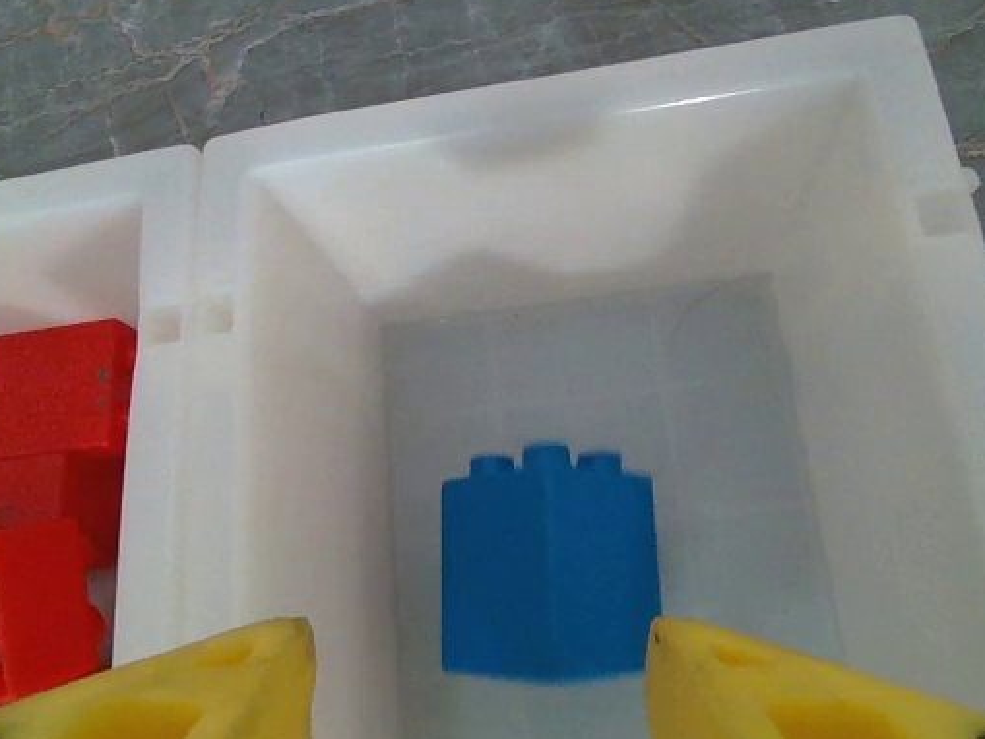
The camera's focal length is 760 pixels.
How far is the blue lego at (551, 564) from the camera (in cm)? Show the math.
Real size ≈ 4.4 cm
Endpoints: (551, 445), (551, 681)
Size in the image = 681 - 445 = 236 px
Depth = focal length · real size / size in the image = 760 · 4.4 / 236 = 14.2 cm
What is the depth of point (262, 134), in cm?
13.2
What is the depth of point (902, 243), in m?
0.109
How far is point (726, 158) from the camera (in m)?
0.132
